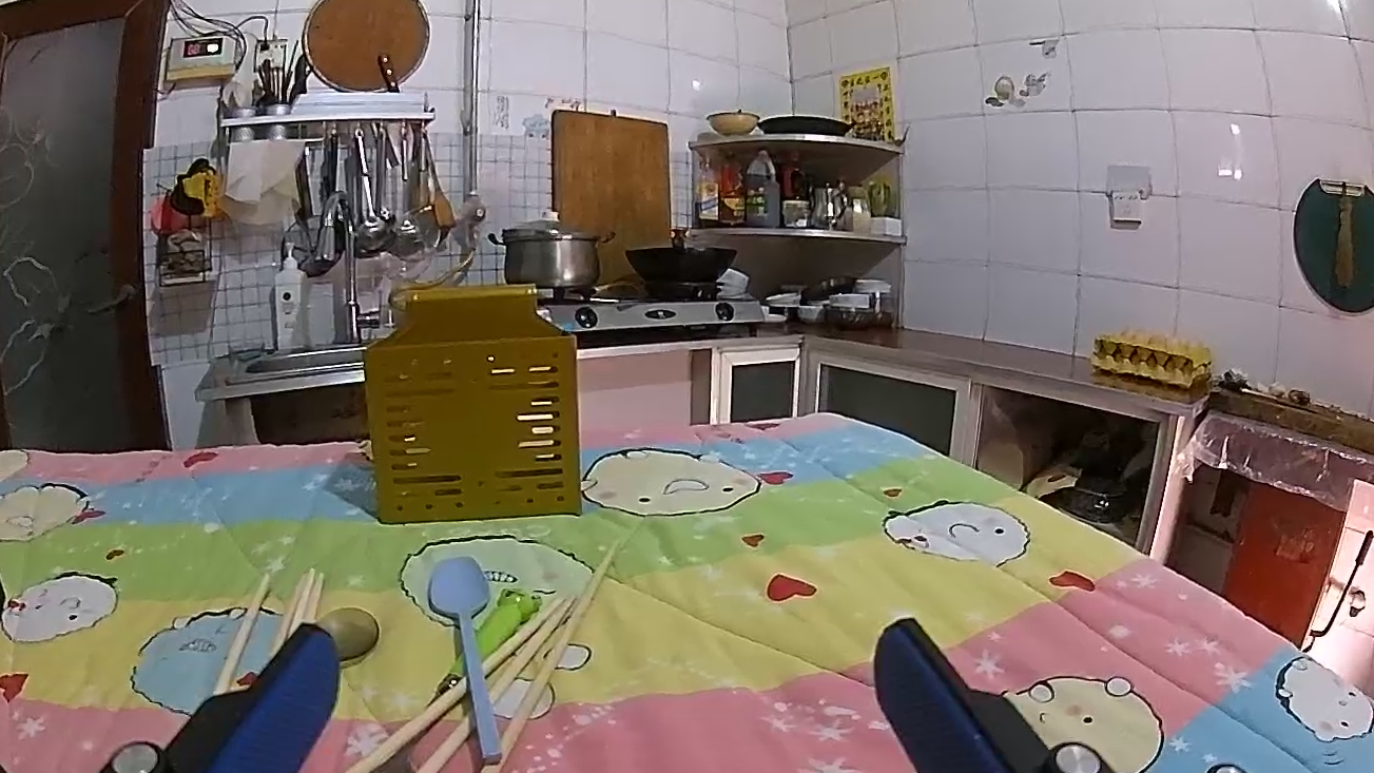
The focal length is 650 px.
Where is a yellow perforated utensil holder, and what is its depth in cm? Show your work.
Pixel: (475, 382)
Edge pixels: (368, 409), (577, 398)
Apparent size = √((577 − 368)² + (409 − 398)²) = 209 px
Actual size ≈ 15.0 cm
Depth = focal length × actual size ÷ apparent size = 650 × 15.0 ÷ 209 = 46.7 cm
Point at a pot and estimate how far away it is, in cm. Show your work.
Pixel: (557, 257)
Edge pixels: (491, 241), (599, 260)
Apparent size = √((599 − 491)² + (260 − 241)²) = 110 px
Actual size ≈ 27.7 cm
Depth = focal length × actual size ÷ apparent size = 650 × 27.7 ÷ 110 = 163.7 cm
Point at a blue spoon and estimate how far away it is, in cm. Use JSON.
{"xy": [457, 591], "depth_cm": 34.1}
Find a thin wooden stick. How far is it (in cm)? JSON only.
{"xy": [575, 619], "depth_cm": 32.0}
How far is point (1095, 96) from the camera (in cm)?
126.9
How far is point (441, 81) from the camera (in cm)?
165.2
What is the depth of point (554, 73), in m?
1.815
